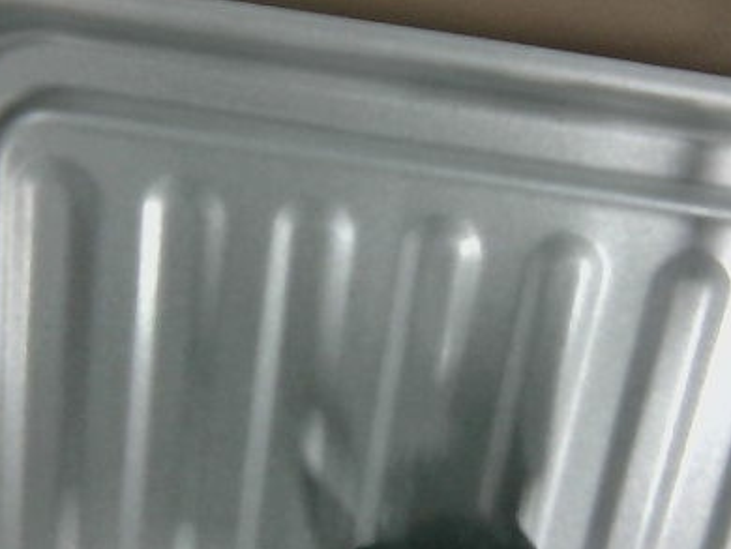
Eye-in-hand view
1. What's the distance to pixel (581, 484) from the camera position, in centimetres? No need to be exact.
Approximately 14 cm.
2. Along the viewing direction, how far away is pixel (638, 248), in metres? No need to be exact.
It's 0.13 m away.
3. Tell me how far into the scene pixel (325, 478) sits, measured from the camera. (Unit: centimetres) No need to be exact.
Pixel (325, 478) sits about 14 cm away.
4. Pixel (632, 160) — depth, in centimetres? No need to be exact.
It's roughly 13 cm from the lens.
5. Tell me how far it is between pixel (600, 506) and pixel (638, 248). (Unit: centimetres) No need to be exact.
Roughly 4 cm in a straight line.
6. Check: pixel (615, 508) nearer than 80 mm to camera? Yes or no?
No
